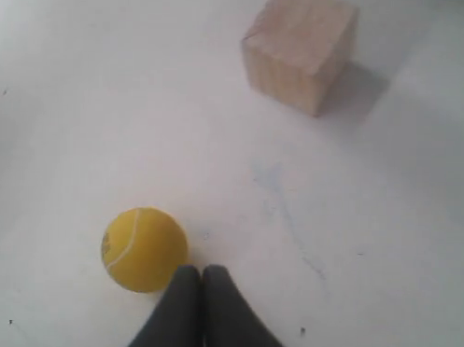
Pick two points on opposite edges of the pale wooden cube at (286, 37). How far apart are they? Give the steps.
Physical size ≈ 7.7 cm
Endpoints: (255, 21), (342, 67)
Size in the image = √((342 − 255)² + (67 − 21)²) = 98 px
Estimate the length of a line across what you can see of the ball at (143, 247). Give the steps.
Physical size ≈ 5.6 cm
Endpoints: (115, 282), (170, 216)
Size in the image = √((170 − 115)² + (282 − 216)²) = 86 px
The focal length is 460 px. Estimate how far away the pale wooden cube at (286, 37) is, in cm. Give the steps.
Depth = focal length × physical size / size in the image = 460 × 7.7 / 98 = 36.1 cm
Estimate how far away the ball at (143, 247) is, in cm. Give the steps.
Depth = focal length × physical size / size in the image = 460 × 5.6 / 86 = 30.0 cm
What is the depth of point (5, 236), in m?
0.39
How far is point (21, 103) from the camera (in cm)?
43.9
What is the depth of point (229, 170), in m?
0.37
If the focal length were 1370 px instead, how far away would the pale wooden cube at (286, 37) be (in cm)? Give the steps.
Depth = focal length × physical size / size in the image = 1370 × 7.7 / 98 = 107.6 cm
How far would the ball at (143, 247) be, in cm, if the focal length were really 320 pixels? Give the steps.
Depth = focal length × physical size / size in the image = 320 × 5.6 / 86 = 20.8 cm
